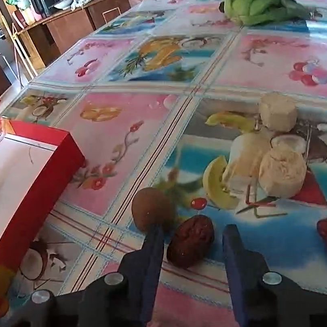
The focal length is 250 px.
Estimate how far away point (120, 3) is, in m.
1.13
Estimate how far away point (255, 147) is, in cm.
16.1
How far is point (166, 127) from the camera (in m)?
0.19
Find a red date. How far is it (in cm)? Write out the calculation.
Location: (190, 242)
Opposite edges: (174, 234), (210, 249)
Apparent size = √((210 − 174)² + (249 − 234)²) = 39 px
Real size ≈ 1.9 cm
Distance = focal length × real size / apparent size = 250 × 1.9 / 39 = 12.2 cm
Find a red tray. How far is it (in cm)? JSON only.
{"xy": [41, 192], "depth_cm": 15.0}
